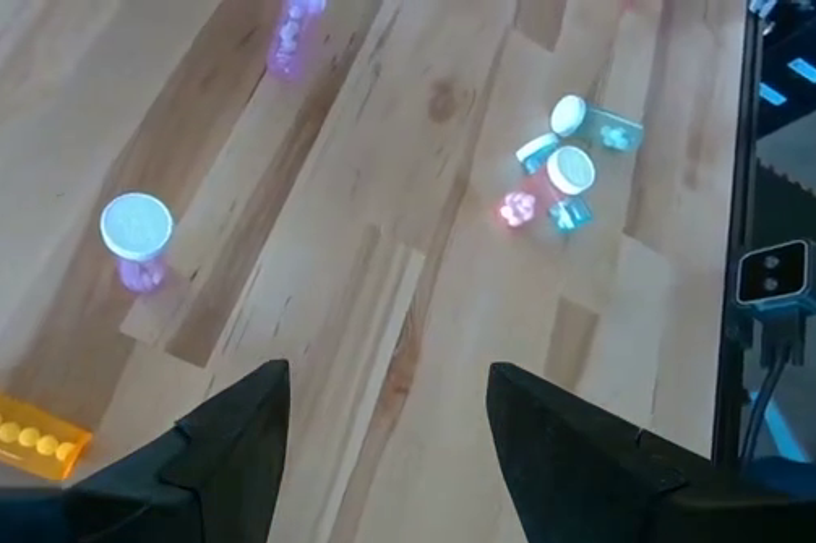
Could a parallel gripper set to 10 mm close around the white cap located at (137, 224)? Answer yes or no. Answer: No
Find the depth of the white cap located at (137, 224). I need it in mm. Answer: 202
